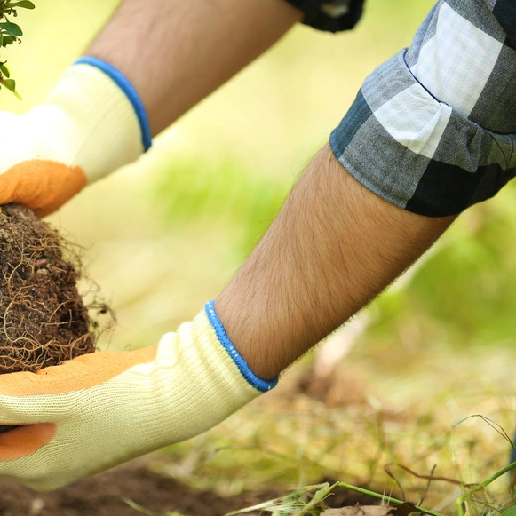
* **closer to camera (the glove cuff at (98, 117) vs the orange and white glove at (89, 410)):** orange and white glove
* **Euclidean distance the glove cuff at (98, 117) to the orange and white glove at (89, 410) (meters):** 0.19
